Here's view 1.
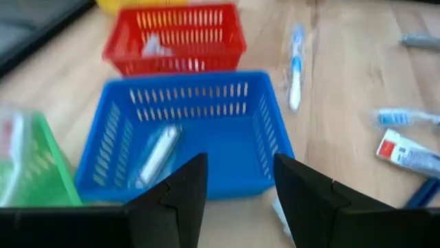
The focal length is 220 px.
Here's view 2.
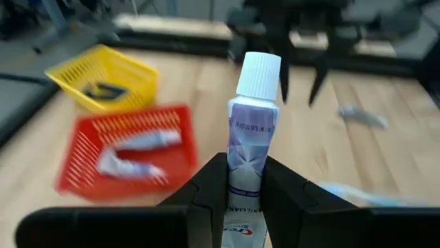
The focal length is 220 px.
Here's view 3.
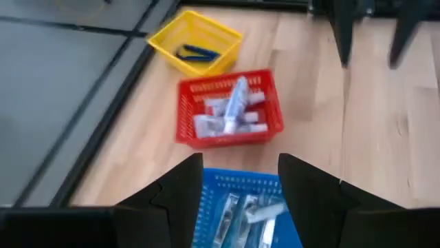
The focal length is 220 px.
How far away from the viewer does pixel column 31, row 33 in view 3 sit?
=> 2.043 m
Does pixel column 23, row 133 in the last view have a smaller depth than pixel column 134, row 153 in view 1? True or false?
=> false
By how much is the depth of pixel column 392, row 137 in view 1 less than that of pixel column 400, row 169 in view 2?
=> 0.100 m
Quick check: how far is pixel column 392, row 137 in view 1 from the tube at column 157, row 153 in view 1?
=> 0.238 m
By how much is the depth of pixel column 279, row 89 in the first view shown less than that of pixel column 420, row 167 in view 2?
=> 0.053 m
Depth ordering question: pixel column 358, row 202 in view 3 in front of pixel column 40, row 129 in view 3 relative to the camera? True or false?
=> true
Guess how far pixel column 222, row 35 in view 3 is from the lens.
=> 0.422 m
